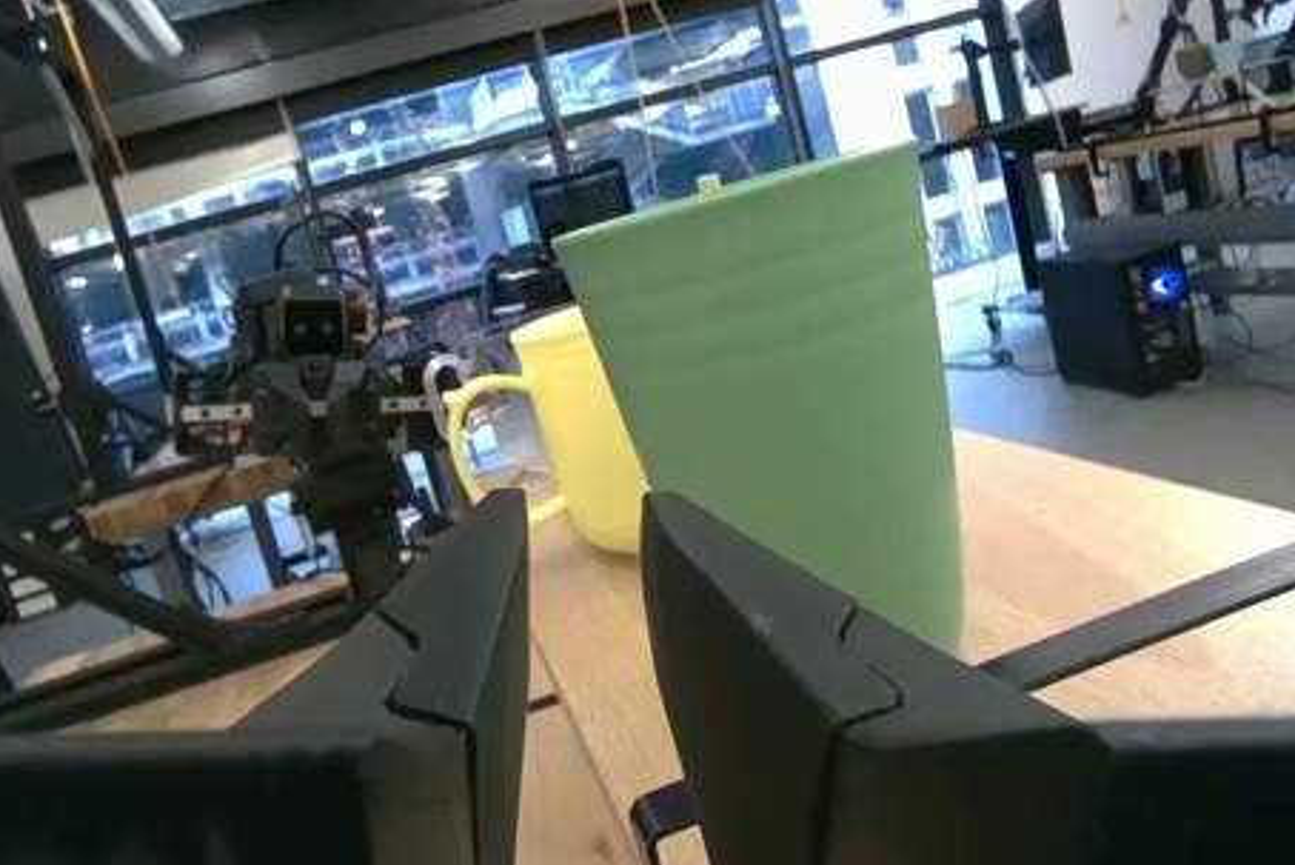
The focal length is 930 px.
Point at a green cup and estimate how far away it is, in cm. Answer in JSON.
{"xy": [754, 289], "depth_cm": 18.3}
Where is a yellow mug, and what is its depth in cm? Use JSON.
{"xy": [594, 463], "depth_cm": 33.2}
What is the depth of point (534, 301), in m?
4.465
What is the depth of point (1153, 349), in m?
3.185
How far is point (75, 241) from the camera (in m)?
4.257
